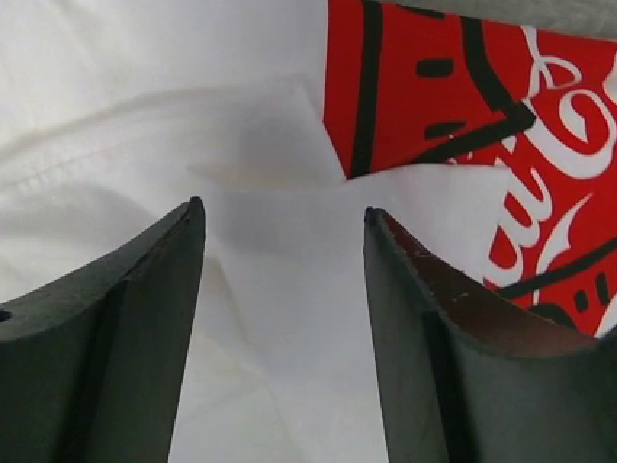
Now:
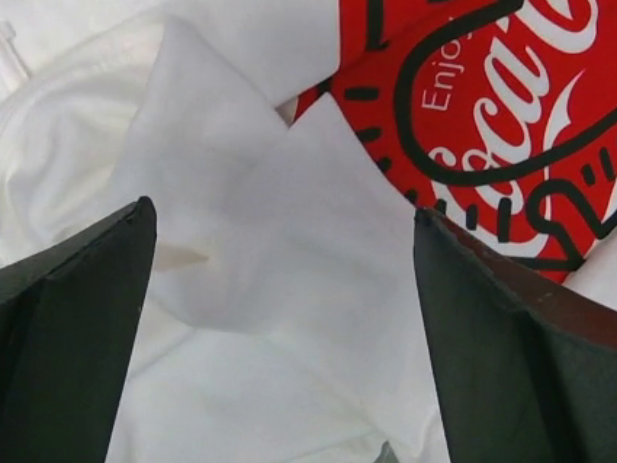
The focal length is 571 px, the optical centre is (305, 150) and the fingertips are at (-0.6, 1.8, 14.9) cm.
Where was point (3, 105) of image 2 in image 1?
out of view
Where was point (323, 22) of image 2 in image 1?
[304, 136]
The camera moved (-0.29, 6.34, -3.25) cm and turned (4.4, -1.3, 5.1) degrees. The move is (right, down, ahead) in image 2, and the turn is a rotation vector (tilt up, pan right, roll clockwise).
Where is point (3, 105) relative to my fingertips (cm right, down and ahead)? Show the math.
Match in image 1: out of view, so can't triangulate
Depth ≈ 20.8 cm
Right of the camera = (x - centre x) * depth / focal length = (3 - 305) * 20.8 / 571 = -11.0 cm
Down from the camera = (y - centre y) * depth / focal length = (105 - 150) * 20.8 / 571 = -1.6 cm
Offset = (right, down, depth) - fingertips = (-11.0, -1.6, 20.8) - (-0.6, 1.8, 14.9) = (-10.4, -3.4, 5.9) cm
If I closed now, would that point be between the fingertips? no
